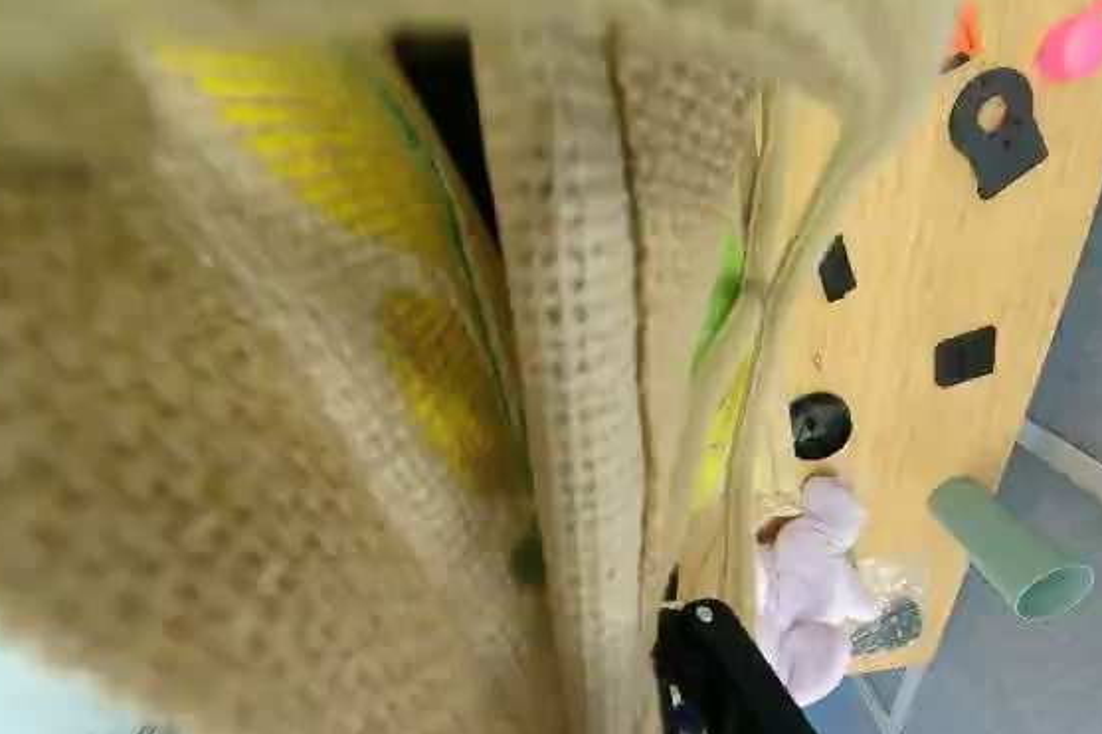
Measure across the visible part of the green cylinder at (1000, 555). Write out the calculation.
True size ≈ 7.3 cm
Opposite edges: (986, 576), (1023, 525)
Apparent size = √((1023 − 986)² + (576 − 525)²) = 63 px
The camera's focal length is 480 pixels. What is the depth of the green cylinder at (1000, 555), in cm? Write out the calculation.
Depth = focal length × true size / apparent size = 480 × 7.3 / 63 = 55.6 cm
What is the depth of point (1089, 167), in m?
0.456
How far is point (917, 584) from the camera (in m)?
0.742
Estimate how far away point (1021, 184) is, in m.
0.461
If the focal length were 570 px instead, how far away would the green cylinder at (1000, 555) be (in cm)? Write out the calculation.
Depth = focal length × true size / apparent size = 570 × 7.3 / 63 = 66.0 cm
